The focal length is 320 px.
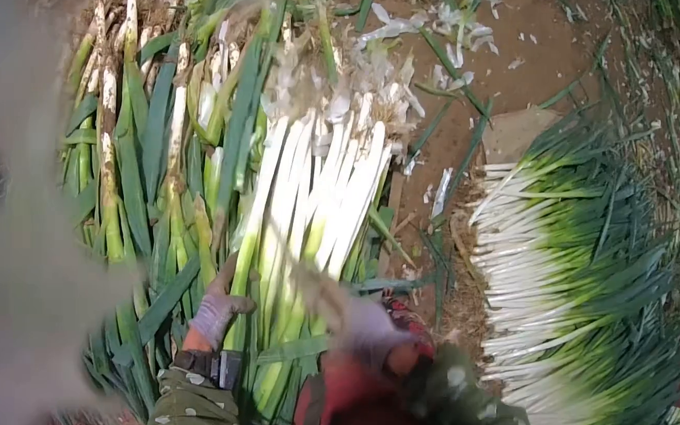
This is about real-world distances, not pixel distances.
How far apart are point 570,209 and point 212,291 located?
4.219 ft

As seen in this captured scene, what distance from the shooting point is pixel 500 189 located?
43.94 inches

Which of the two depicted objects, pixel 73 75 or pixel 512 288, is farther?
pixel 512 288

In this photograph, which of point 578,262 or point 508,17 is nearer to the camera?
point 578,262

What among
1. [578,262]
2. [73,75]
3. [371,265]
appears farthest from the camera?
[578,262]

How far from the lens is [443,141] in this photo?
113.2 centimetres

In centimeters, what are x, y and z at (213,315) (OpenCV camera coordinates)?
(-17.1, 14.5, 39.8)

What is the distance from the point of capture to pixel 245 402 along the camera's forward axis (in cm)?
44.3

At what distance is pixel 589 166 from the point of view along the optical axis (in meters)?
1.081

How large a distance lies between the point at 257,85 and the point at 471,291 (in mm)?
976

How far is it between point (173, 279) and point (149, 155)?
22.4 cm

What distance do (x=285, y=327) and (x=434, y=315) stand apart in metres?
0.866

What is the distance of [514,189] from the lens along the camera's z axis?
3.655 feet

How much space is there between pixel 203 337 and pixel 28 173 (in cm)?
45.8

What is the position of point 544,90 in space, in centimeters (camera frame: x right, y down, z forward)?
(96.2, -53.5, 115.9)

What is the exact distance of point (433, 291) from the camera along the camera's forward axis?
1.181 metres

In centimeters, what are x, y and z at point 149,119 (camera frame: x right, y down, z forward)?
(-33.9, -16.8, 47.8)

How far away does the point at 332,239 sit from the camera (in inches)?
22.25

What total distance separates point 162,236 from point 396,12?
114.5cm

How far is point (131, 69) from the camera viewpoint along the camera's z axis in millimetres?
436

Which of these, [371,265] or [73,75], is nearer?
[73,75]

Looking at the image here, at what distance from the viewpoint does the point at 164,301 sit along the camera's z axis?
46.1 cm

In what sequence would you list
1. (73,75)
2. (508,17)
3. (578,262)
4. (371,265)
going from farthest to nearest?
(508,17)
(578,262)
(371,265)
(73,75)
